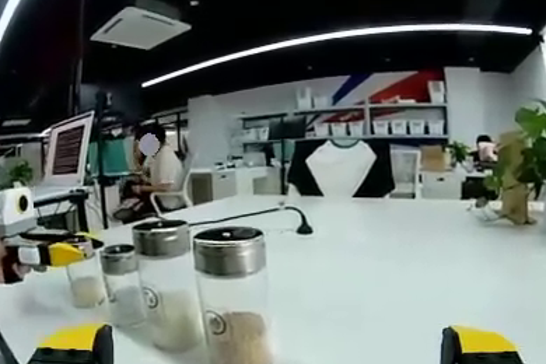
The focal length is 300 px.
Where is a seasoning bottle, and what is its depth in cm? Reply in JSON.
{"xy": [228, 254], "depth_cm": 19.1}
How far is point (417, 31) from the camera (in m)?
3.711
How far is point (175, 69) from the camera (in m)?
4.265
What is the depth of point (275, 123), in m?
4.317
